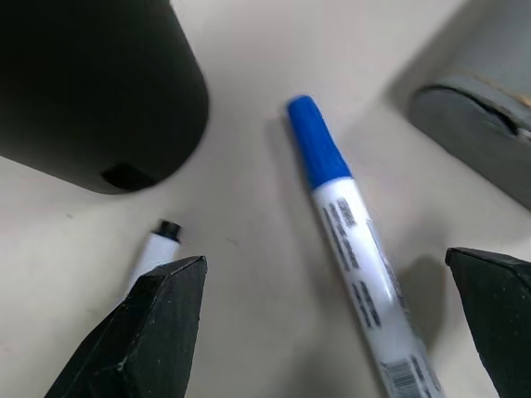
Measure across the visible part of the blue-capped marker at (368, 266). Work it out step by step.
True span: about 1.3 cm
Opposite edges: (343, 277), (386, 260)
Span in pixels = sqrt((386 - 343)^2 + (277 - 260)^2) = 46 px
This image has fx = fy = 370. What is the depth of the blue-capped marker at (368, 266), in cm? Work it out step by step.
Distance = focal length * true span / span in pixels = 370 * 1.3 / 46 = 10.5 cm
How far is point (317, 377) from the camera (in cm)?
10.7
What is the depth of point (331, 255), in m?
0.114
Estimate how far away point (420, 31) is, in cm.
12.6
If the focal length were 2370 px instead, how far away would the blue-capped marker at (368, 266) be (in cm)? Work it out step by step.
Distance = focal length * true span / span in pixels = 2370 * 1.3 / 46 = 67.0 cm
